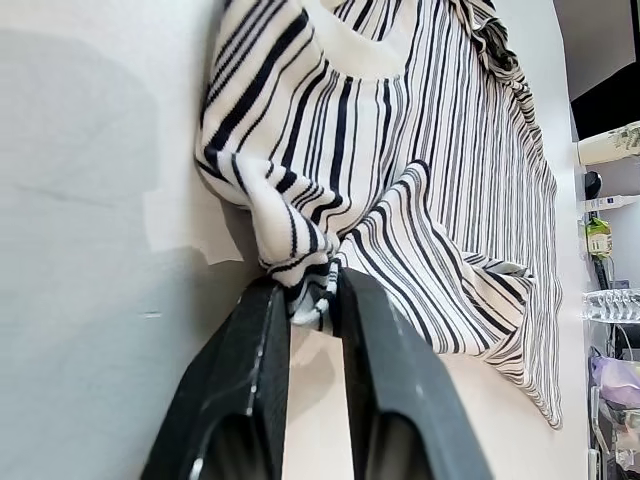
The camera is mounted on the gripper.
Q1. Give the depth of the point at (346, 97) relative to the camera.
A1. Roughly 0.12 meters.

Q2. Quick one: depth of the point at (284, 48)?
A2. Roughly 0.09 meters.

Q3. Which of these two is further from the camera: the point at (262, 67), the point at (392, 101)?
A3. The point at (392, 101).

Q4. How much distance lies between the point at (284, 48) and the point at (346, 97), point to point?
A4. Roughly 0.04 meters.

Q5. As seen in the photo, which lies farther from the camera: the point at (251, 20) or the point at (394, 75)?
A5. The point at (394, 75).

